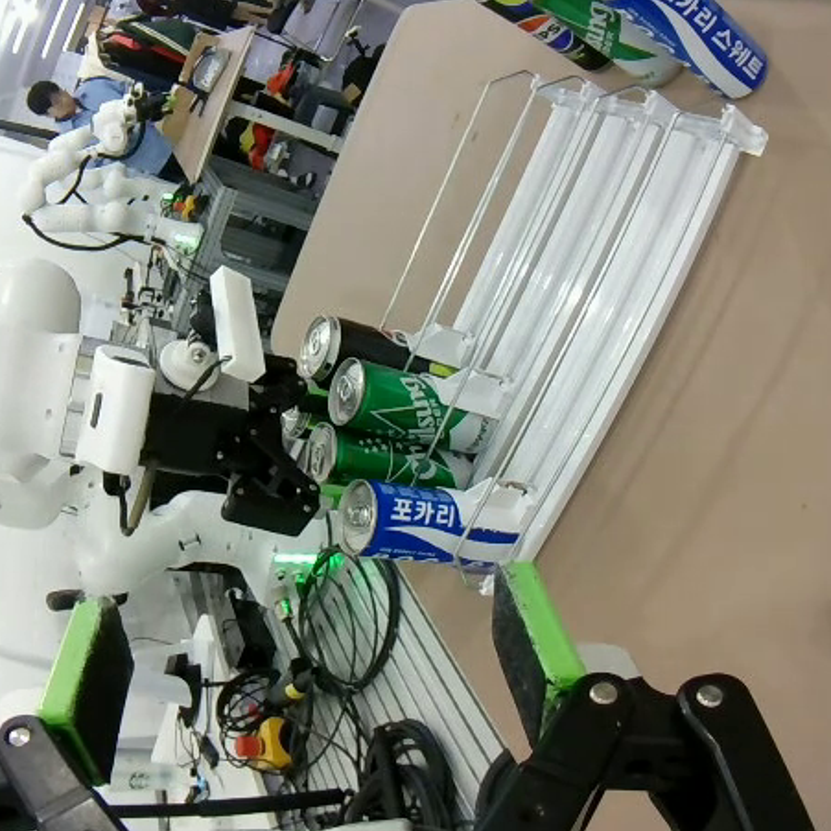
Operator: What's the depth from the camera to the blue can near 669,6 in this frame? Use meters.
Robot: 0.32 meters.
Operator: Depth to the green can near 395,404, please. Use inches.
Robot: 19 inches.
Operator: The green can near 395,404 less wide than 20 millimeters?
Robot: No.
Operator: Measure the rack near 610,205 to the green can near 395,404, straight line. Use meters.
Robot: 0.23 meters.
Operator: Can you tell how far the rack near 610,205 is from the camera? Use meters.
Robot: 0.47 meters.
